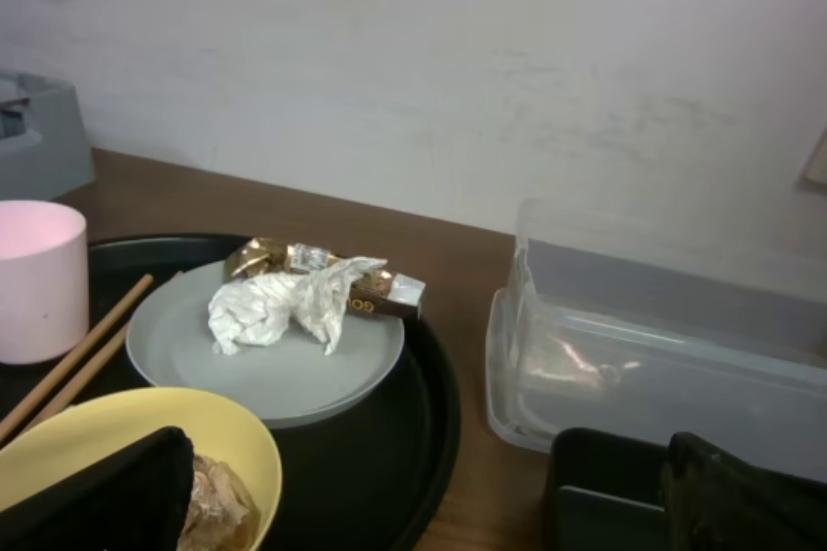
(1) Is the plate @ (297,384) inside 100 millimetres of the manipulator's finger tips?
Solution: no
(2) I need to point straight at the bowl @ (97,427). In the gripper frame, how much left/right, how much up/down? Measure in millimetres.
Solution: 157 millimetres left, 93 millimetres down
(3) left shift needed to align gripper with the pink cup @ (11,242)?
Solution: yes
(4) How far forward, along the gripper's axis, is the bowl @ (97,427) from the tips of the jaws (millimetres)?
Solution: 110 millimetres
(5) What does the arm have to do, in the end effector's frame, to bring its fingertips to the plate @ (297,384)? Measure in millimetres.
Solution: 86 millimetres left, 134 millimetres down, 199 millimetres forward
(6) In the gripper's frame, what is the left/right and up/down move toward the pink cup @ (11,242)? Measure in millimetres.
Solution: 262 millimetres left, 39 millimetres down
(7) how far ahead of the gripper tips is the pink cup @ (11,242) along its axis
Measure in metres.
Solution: 0.217 metres
